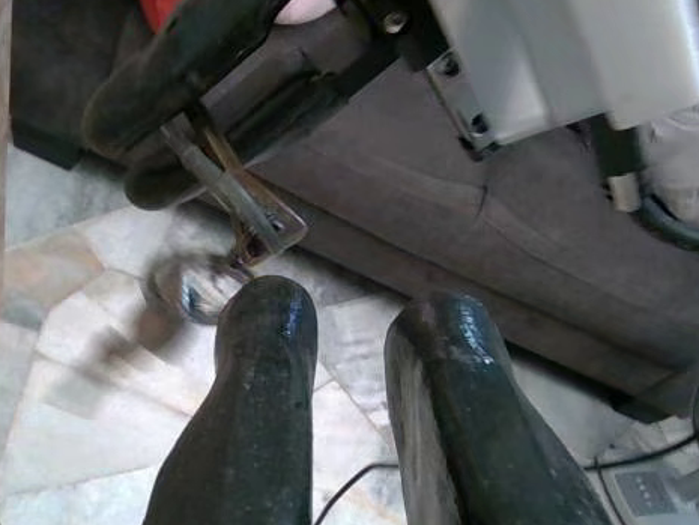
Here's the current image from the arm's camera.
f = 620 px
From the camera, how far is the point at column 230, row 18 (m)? 0.134 metres.
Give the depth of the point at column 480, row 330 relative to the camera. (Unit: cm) 9.3 centimetres.
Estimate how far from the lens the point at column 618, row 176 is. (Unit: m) 0.117 metres.
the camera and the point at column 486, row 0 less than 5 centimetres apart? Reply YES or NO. NO.
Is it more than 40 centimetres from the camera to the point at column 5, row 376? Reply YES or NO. YES.
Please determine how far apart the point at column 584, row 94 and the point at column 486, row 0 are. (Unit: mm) 20 millimetres.
